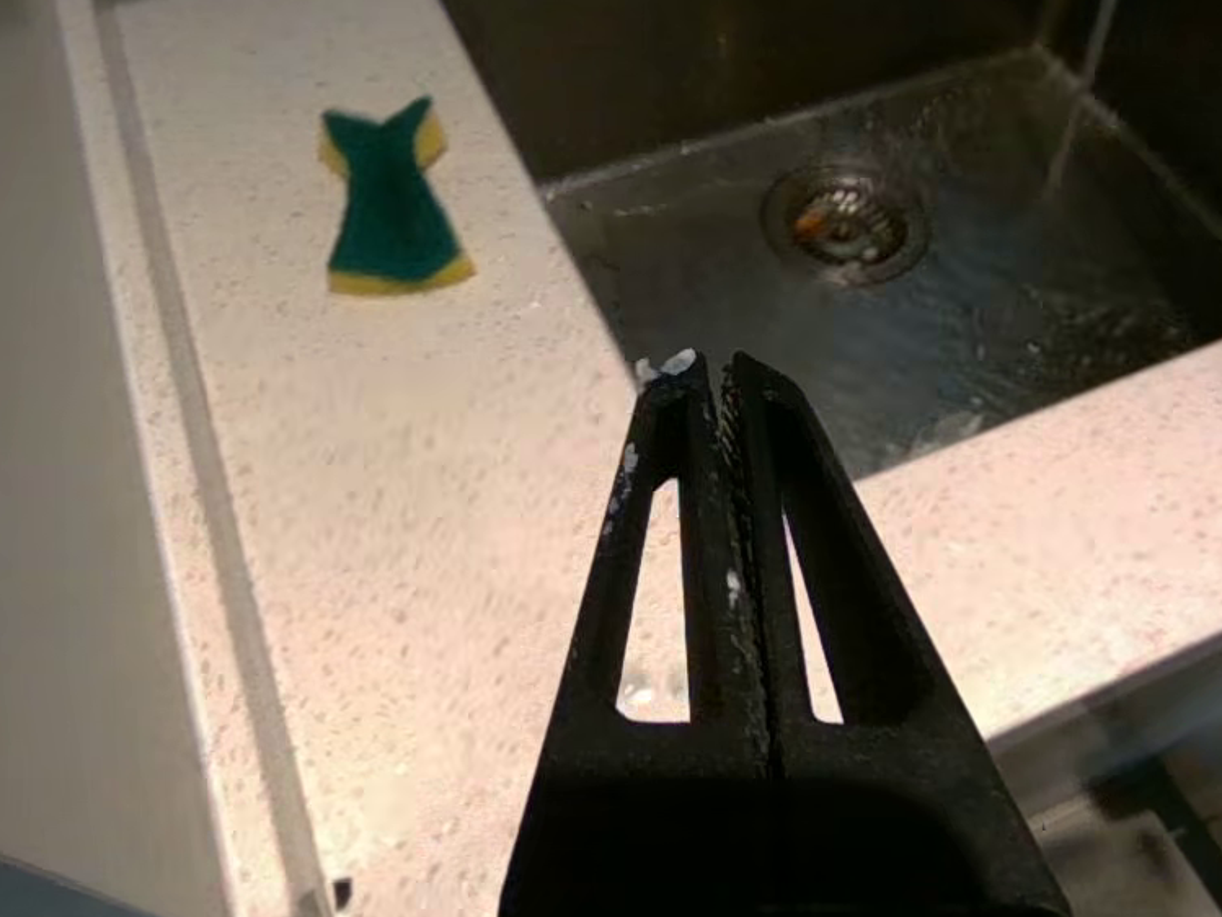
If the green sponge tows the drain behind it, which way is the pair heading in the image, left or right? left
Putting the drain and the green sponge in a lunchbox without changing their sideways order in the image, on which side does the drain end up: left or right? right
